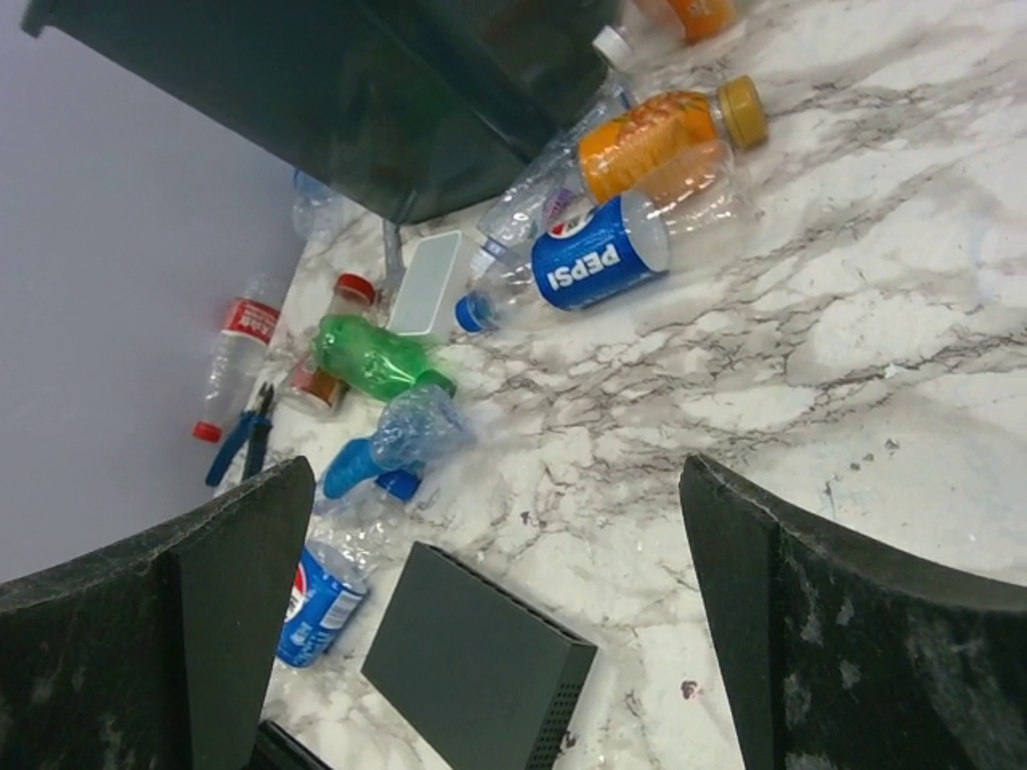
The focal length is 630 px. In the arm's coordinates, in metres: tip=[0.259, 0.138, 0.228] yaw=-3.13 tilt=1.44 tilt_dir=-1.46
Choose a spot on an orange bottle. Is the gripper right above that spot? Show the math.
Orange bottle: at (671, 121)
Spot straight below the gripper: (809, 609)
Gap right in the picture ≈ 0.008 m, ignoring height (the point only appears left of the landing spot because of the viewpoint)
Gap up in the picture ≈ 0.280 m
Picture right, in the arm's axes = (cos(yaw), sin(yaw)) = (cos(-3.13), sin(-3.13)) = (-1.000, -0.012)
Picture up, in the arm's axes = (-sin(yaw), cos(yaw)) = (0.012, -1.000)
Move = gap right × picture right + gap up × picture up = 0.008 × (-1.000, -0.012) + 0.280 × (0.012, -1.000) = (-0.005, -0.280) m
Target = tip + move = (0.259, 0.138) + (-0.005, -0.280) = (0.254, -0.142) m
Length of the move = √((-0.005)² + (-0.280)²) = 0.280 m
Lined up (within 0.02 m)? 0.280 ≥ 0.02, so no
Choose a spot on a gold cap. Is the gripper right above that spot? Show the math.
Gold cap: at (740, 100)
Spot straight below the gripper: (809, 609)
Gap right in the picture ≈ 0.046 m, ignoring height (the point only appears left of the landing spot because of the viewpoint)
Gap up in the picture ≈ 0.281 m
Picture right, in the arm's axes = (cos(yaw), sin(yaw)) = (cos(-3.13), sin(-3.13)) = (-1.000, -0.012)
Picture up, in the arm's axes = (-sin(yaw), cos(yaw)) = (0.012, -1.000)
Move = gap right × picture right + gap up × picture up = 0.046 × (-1.000, -0.012) + 0.281 × (0.012, -1.000) = (-0.043, -0.282) m
Target = tip + move = (0.259, 0.138) + (-0.043, -0.282) = (0.216, -0.144) m
Length of the move = √((-0.043)² + (-0.282)²) = 0.285 m
Lined up (within 0.02 m)? 0.285 ≥ 0.02, so no
